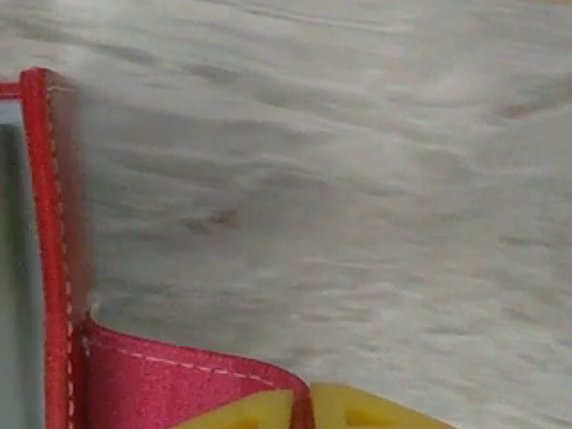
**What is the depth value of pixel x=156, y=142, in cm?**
16.4 cm.

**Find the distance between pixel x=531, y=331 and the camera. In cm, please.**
14.1 cm.

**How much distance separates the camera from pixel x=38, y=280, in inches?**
6.7 in.

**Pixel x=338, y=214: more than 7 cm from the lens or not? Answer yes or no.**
Yes.

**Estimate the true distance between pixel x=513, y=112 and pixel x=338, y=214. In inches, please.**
1.7 in.

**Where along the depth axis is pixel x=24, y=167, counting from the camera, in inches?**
6.6 in.

